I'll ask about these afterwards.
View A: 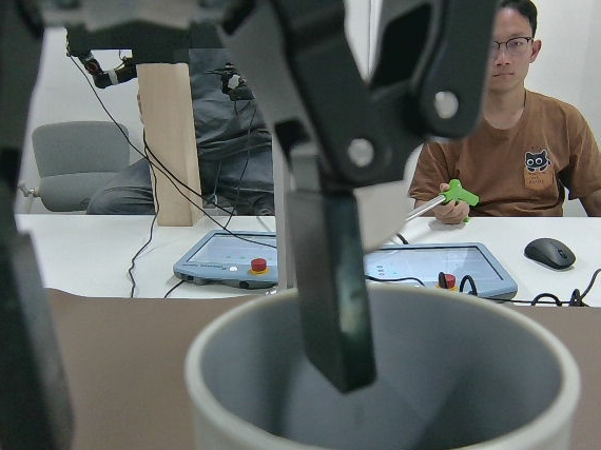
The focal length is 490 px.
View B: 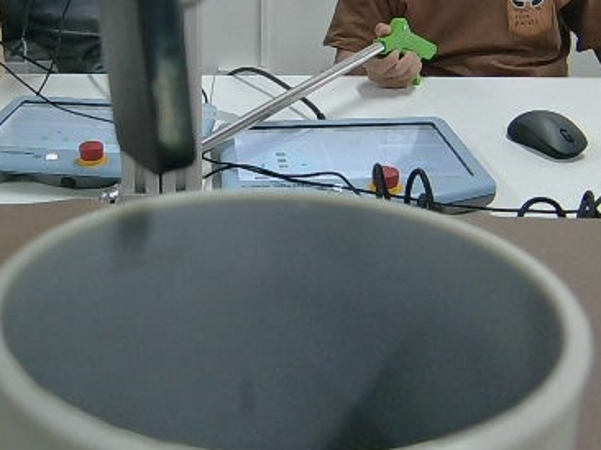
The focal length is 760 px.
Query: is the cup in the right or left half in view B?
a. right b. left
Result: b.
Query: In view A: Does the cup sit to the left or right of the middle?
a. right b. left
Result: a.
